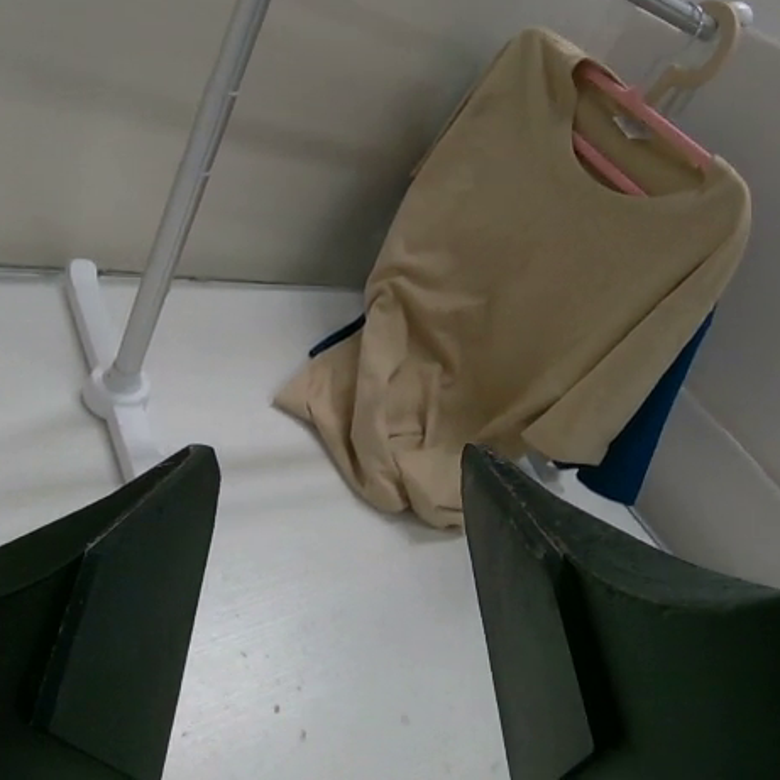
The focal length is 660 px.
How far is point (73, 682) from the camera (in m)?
0.07
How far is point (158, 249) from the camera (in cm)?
51.9
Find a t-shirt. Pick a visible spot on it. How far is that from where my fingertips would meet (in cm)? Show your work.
Where the fingertips would meet: pixel (335, 455), depth ≈ 14.9 cm
T-shirt: pixel (528, 290), depth ≈ 72.4 cm
Ahead = object depth - fingertip depth = 72.4 - 14.9 = 57.5 cm
Right of the fingertips ≈ 18.8 cm
Down from the fingertips ≈ -11.8 cm
Total distance = √(ahead² + right² + down²) = √(57.5² + 18.8² + (-11.8)²) = 61.6 cm
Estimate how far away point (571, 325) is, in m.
0.68
